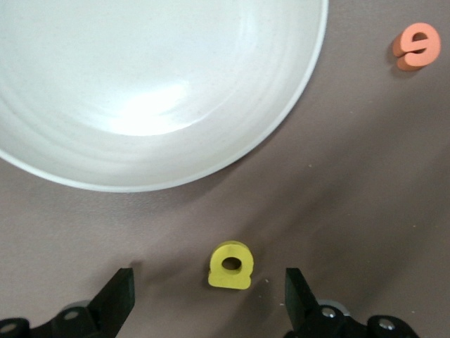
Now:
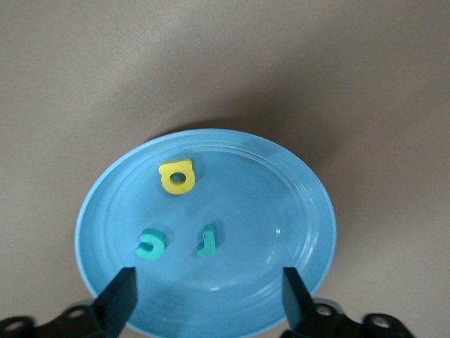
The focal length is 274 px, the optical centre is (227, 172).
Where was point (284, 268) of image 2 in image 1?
on the gripper
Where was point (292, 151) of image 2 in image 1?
out of view
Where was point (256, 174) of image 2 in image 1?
out of view
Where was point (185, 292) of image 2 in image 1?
out of view
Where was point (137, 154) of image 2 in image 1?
out of view
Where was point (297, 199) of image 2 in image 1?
out of view
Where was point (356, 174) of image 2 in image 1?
out of view
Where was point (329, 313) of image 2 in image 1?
on the gripper
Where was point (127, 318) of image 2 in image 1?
on the gripper
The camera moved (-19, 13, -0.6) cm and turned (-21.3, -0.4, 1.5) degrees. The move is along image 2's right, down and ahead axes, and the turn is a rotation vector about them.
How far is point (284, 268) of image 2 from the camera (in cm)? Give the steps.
In image 1: it moves with the camera, so can't triangulate
Depth ≈ 14.8 cm
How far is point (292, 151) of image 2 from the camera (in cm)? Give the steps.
In image 1: out of view, so can't triangulate
Depth ≈ 21.0 cm
